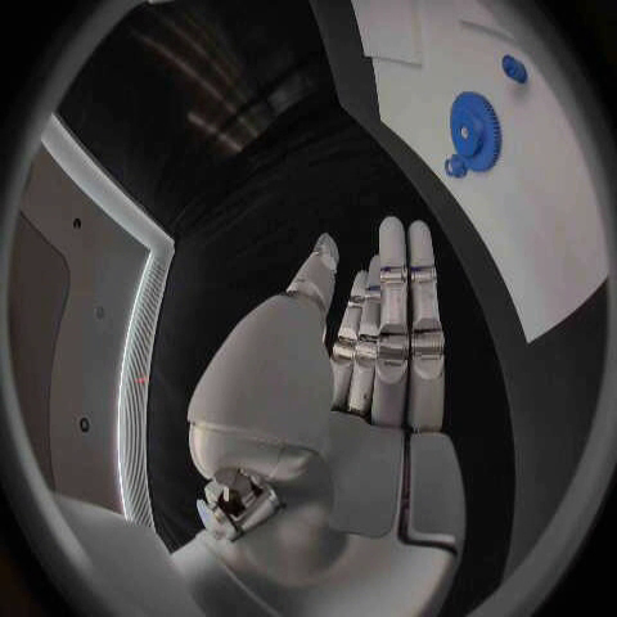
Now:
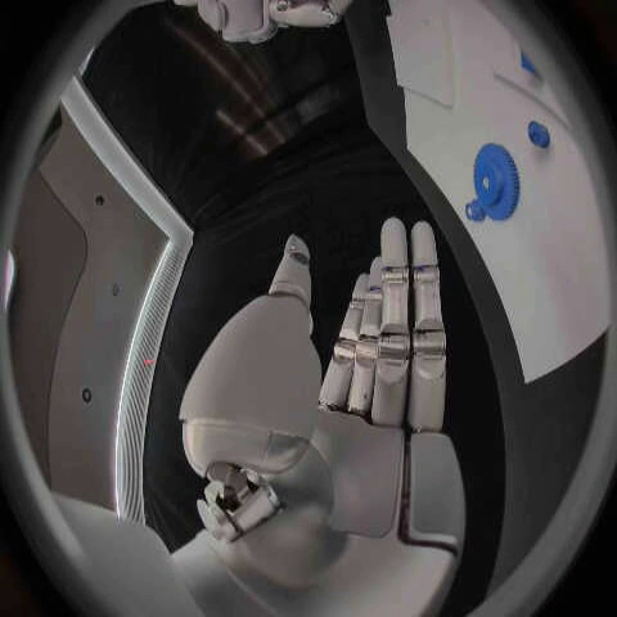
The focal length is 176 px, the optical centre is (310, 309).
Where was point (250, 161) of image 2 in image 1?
[224, 160]
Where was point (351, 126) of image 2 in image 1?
[325, 112]
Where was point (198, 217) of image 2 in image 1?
[177, 225]
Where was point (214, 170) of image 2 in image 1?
[189, 174]
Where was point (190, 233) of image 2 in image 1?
[171, 242]
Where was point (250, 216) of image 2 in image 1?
[229, 216]
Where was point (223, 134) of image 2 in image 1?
[195, 136]
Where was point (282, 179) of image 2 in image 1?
[258, 174]
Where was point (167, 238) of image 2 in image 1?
[148, 250]
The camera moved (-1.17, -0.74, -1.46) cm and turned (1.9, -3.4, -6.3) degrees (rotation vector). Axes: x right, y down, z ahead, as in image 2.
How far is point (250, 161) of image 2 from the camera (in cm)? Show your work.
In image 1: (224, 160)
Lens distortion: too large to triangulate
Depth by eye ≈ 110.5 cm
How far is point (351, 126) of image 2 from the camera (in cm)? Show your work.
In image 1: (325, 112)
Lens distortion: too large to triangulate
Depth by eye ≈ 84.8 cm
